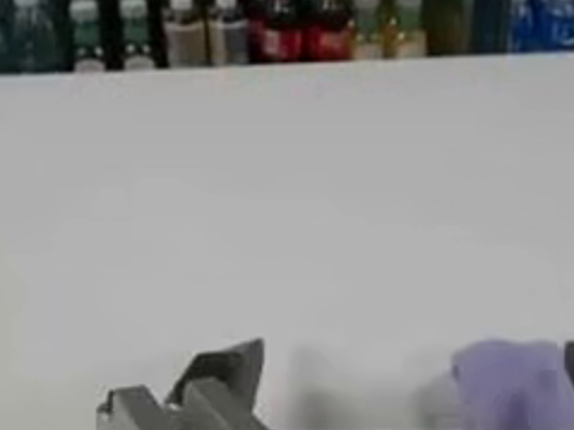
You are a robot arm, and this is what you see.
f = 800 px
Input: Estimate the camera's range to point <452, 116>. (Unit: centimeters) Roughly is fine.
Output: Somewhere near 39 cm.
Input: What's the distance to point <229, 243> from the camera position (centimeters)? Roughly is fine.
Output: Looks like 31 cm.
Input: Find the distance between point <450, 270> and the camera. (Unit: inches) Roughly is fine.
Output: It's roughly 11 in from the lens.
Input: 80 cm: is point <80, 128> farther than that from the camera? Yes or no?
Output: No
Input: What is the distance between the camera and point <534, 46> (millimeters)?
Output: Roughly 1296 mm from the viewpoint.
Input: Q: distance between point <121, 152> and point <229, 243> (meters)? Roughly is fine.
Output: Approximately 0.09 m.
